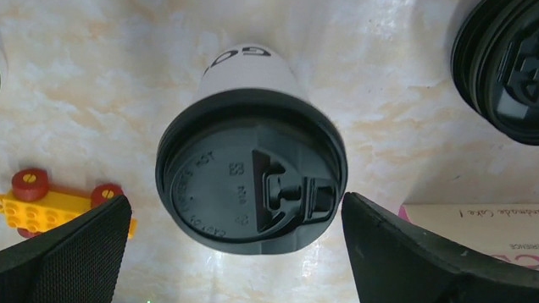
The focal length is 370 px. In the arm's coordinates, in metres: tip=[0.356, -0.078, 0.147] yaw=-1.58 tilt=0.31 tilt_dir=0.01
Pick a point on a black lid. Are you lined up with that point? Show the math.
Black lid: pixel (251, 171)
Spot straight below the gripper: (235, 184)
Offset right in the image ≈ 0.006 m
Offset up in the image ≈ 0.007 m
Image right, in the arm's axes = (cos(yaw), sin(yaw)) = (cos(-1.58), sin(-1.58)) = (-0.009, -1.000)
Image up, in the arm's axes = (-sin(yaw), cos(yaw)) = (1.000, -0.009)
Move = offset right × image right + offset up × image up = 0.006 × (-0.009, -1.000) + 0.007 × (1.000, -0.009) = (0.007, -0.006) m
Goal = tip + move = (0.356, -0.078) + (0.007, -0.006) = (0.363, -0.084) m
Length of the move = √(0.007² + (-0.006)²) = 0.009 m
Lined up (within 0.02 m)? 0.009 < 0.02, so yes
